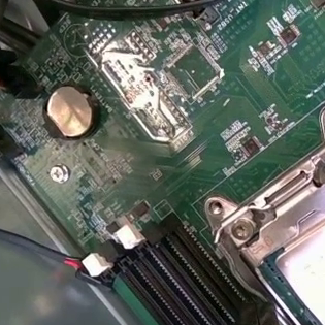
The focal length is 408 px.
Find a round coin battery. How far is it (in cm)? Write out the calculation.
Pixel: (71, 113)
Endpoints: (54, 91), (89, 131)
Size in pixels = sqrt((89 - 54)**2 + (131 - 91)**2) = 53 px
Real size ~ 2.1 cm
Depth = focal length * real size / size in pixels = 408 * 2.1 / 53 = 16.2 cm
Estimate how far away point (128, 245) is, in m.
0.15
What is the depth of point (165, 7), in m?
0.12
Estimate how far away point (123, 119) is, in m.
0.16
